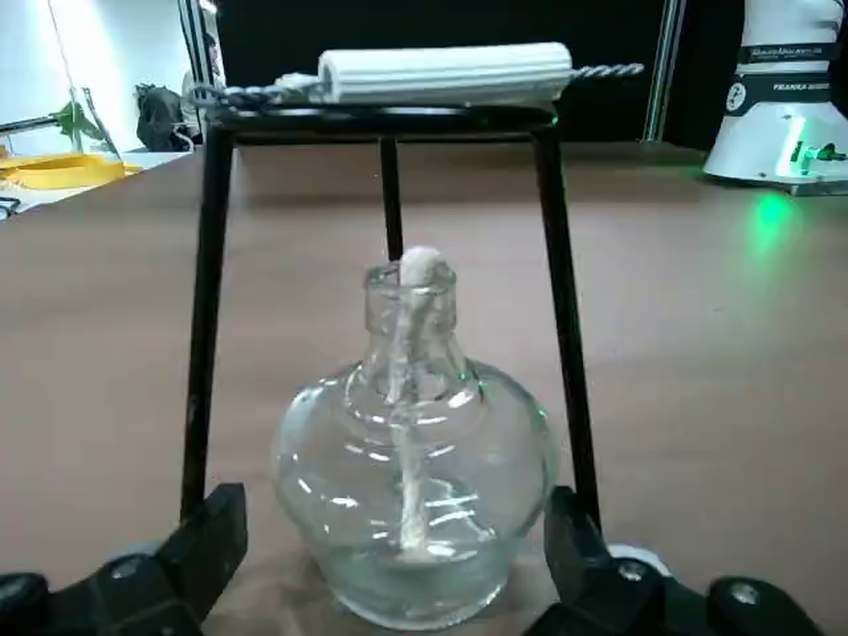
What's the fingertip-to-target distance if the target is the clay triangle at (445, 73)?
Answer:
11.5 centimetres
